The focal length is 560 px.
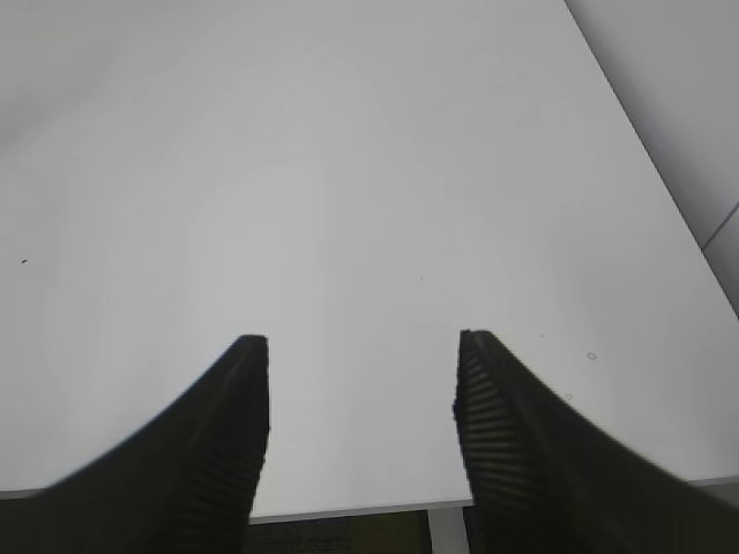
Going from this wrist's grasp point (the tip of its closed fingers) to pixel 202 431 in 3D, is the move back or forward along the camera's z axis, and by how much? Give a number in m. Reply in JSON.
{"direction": "back", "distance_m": 0.040}

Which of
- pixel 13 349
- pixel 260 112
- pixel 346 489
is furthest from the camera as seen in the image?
pixel 260 112

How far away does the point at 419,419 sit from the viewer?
0.35m

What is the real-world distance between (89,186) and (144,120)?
0.08m

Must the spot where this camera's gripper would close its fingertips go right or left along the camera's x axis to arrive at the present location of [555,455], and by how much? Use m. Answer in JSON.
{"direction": "right", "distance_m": 0.025}

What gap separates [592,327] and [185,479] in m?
0.37

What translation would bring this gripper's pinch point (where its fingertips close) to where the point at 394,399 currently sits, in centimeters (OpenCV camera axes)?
(1.5, 6.5, 23.7)

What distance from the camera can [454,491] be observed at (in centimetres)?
32.7

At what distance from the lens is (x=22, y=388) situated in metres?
0.35

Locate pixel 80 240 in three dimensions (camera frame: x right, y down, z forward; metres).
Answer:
(-0.214, -0.011, 0.418)

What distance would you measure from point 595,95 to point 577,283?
0.23 metres

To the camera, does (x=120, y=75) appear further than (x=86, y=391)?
Yes

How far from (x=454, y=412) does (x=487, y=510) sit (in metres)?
0.26

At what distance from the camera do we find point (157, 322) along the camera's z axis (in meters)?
0.38

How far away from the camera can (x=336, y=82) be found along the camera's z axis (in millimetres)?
544

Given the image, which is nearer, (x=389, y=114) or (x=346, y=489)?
(x=346, y=489)

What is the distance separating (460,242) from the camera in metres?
0.44

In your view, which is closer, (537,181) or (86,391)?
(86,391)

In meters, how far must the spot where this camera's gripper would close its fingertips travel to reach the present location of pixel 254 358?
0.03

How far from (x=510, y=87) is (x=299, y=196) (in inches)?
9.65

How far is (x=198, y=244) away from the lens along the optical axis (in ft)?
1.39

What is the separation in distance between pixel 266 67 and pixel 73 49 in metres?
0.19

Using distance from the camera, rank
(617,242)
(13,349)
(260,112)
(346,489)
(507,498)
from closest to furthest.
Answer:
(507,498)
(346,489)
(13,349)
(617,242)
(260,112)

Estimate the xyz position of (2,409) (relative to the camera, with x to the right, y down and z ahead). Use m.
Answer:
(-0.221, 0.092, 0.342)

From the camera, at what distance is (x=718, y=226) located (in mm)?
484

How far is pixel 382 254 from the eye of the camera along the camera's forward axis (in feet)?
1.40

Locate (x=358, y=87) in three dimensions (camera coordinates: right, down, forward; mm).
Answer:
(-14, -162, 542)
